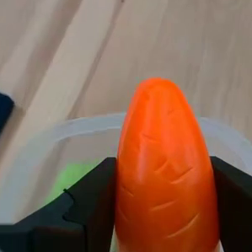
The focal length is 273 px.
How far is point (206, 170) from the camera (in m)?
0.089
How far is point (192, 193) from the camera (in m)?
0.084
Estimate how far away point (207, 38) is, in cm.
26.0
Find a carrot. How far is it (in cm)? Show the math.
Pixel: (163, 171)
Endpoints: (116, 175), (213, 175)
Size in the image = 213 - 116 = 97 px
Real size ≈ 3.2 cm
Distance from the camera = focal length * real size / size in the image = 273 * 3.2 / 97 = 9.0 cm
